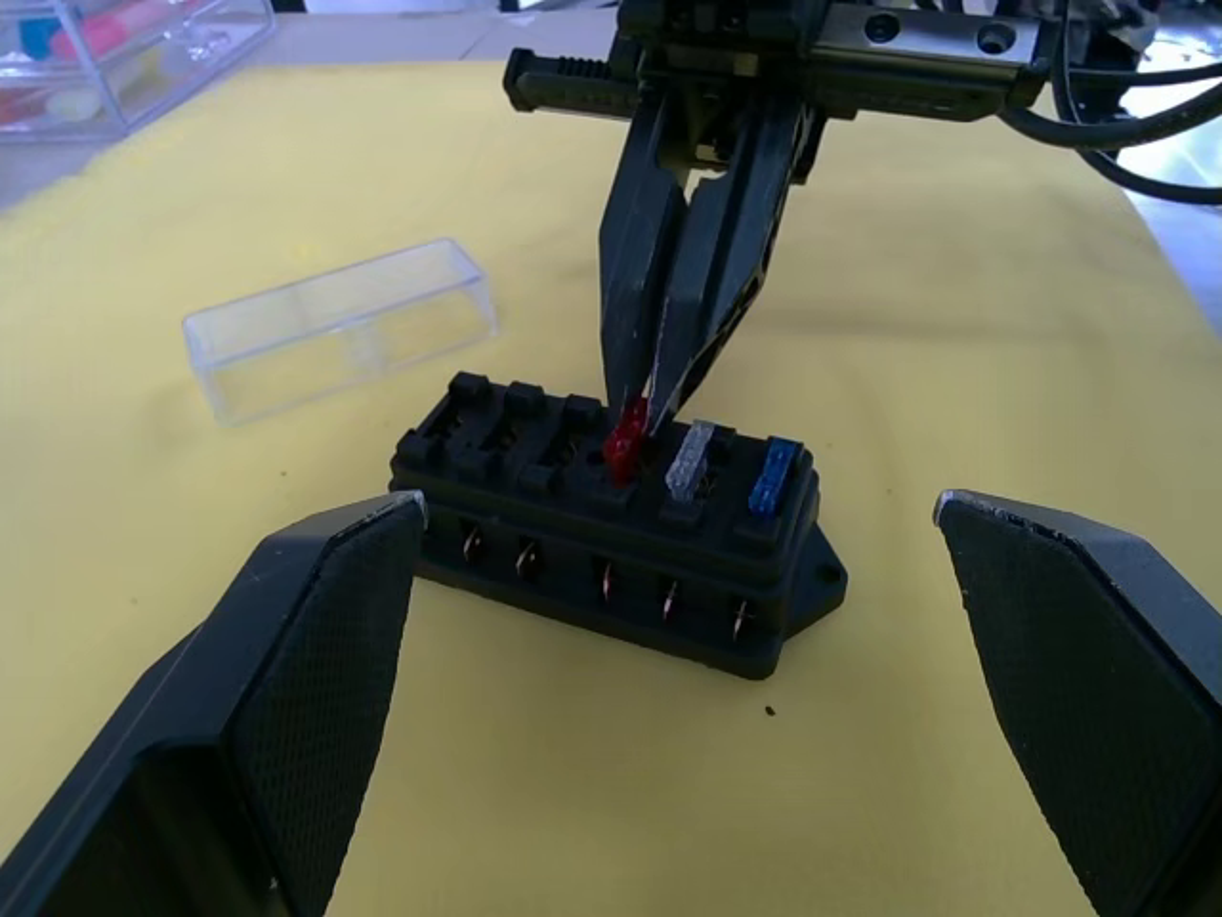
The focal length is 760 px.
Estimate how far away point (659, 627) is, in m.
0.15
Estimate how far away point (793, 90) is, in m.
0.16
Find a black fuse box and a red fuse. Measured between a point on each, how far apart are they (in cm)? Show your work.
Black fuse box: pixel (701, 581), depth: about 14.7 cm
Red fuse: pixel (621, 449), depth: about 15.5 cm
Gap across the image: about 3.0 cm
Depth gap = 15.5 - 14.7 = 0.8 cm
Total distance = sqrt(gap across the image^2 + depth gap^2) = sqrt(3.0^2 + 0.8^2) = 3.1 cm
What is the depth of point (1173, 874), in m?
0.06
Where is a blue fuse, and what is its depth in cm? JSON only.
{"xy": [783, 449], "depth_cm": 15.3}
